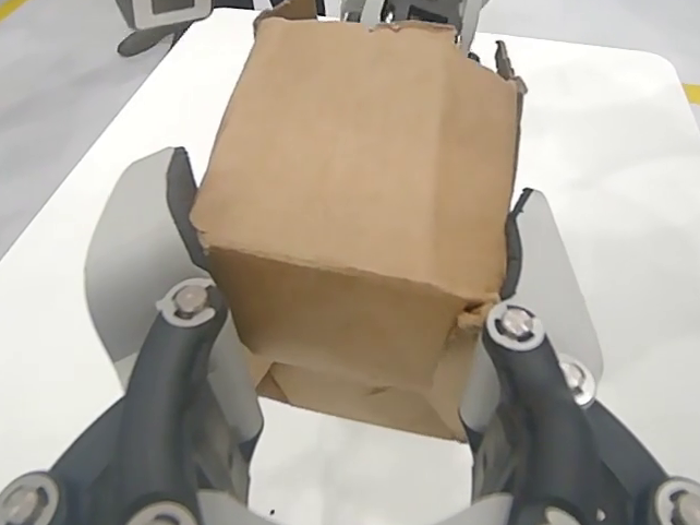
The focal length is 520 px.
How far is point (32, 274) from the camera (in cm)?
40.5
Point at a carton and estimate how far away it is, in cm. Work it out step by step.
Pixel: (357, 201)
Edges: (202, 180), (505, 246)
Apparent size = √((505 − 202)² + (246 − 180)²) = 310 px
True size ≈ 6.6 cm
Depth = focal length × true size ÷ apparent size = 520 × 6.6 ÷ 310 = 11.1 cm
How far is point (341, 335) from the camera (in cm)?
11.7
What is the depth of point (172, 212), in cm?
10.0
